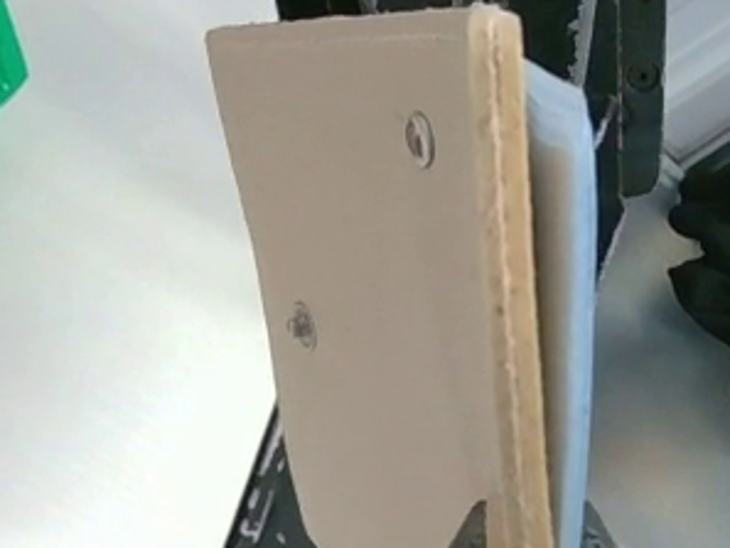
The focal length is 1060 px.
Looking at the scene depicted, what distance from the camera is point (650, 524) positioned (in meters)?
0.726

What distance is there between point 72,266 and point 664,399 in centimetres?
45.4

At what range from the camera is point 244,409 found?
1.927ft

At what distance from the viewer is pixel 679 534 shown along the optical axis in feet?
2.428

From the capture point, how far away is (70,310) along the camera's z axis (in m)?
0.558

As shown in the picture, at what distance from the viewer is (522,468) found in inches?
4.01

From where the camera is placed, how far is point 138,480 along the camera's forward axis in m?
0.535

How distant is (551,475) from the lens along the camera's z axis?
0.349ft

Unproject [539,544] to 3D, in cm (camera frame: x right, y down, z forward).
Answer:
(1.7, 2.6, 10.1)

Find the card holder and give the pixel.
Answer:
(377, 259)

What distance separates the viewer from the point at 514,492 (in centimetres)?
10.2

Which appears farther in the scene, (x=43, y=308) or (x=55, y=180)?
(x=55, y=180)

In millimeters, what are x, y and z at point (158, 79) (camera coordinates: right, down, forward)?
(-115, -110, 659)

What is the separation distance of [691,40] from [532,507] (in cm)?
84.3

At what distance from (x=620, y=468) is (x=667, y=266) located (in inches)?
8.68

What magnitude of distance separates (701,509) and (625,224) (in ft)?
0.809
